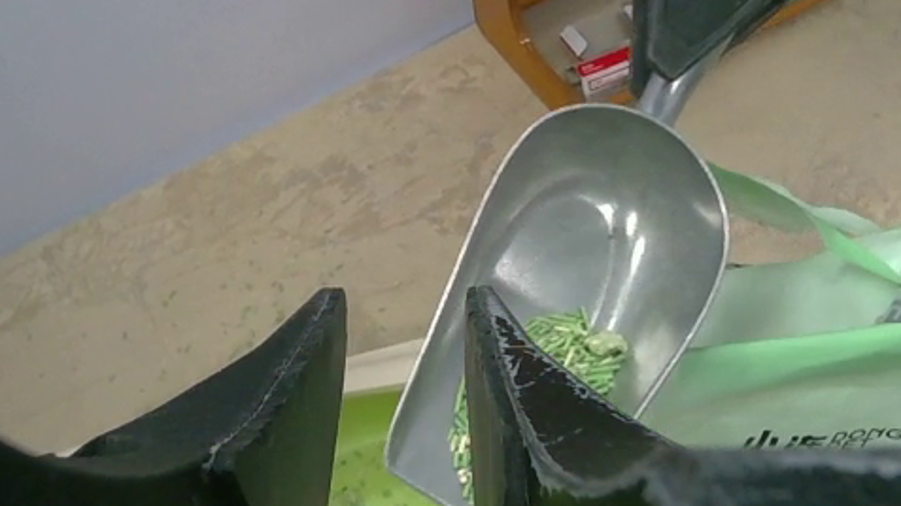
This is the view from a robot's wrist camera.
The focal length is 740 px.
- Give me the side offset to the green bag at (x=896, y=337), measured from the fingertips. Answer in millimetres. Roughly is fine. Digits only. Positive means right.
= 160
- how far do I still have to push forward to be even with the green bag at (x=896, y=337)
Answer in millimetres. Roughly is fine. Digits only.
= 43
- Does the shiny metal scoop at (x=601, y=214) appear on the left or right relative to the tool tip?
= right
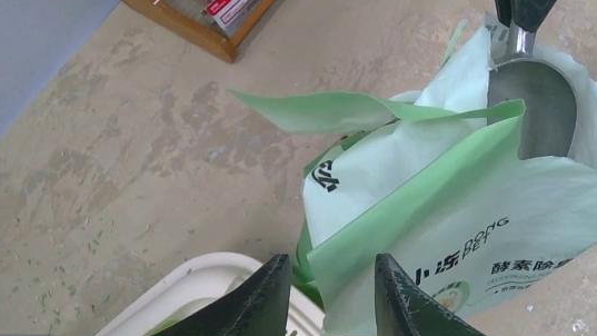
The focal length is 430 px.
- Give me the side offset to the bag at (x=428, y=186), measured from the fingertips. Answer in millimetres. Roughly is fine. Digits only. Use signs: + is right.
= 36
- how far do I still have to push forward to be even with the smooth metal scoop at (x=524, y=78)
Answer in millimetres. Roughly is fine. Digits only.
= 125
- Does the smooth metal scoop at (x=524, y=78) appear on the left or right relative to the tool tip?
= right
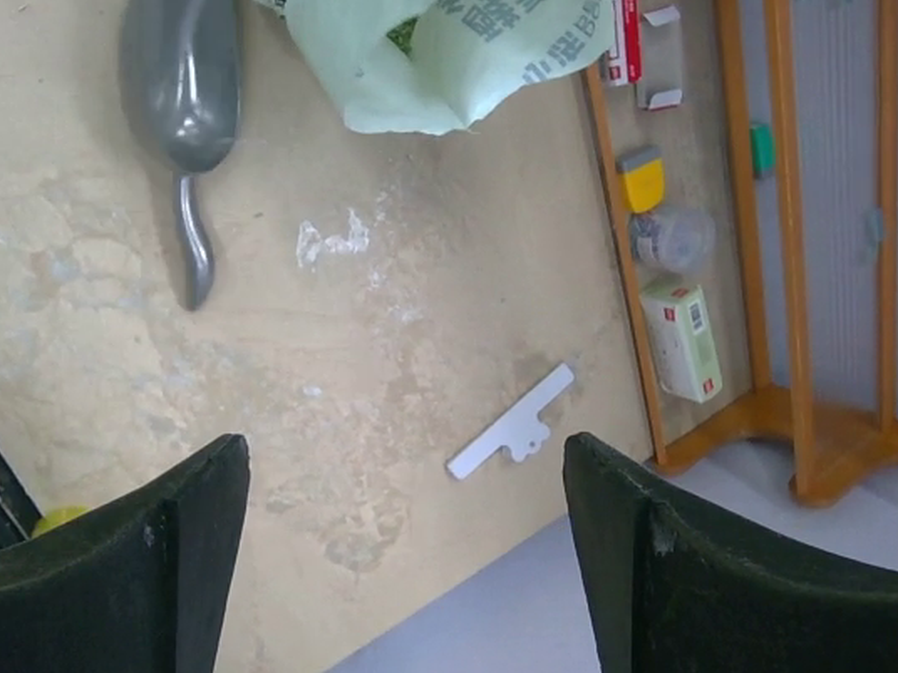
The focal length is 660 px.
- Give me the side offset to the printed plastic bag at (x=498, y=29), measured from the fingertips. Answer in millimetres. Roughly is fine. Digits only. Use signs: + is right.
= 44
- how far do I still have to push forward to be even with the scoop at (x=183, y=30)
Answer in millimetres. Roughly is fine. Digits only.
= 328
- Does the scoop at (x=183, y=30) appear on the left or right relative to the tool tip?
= left
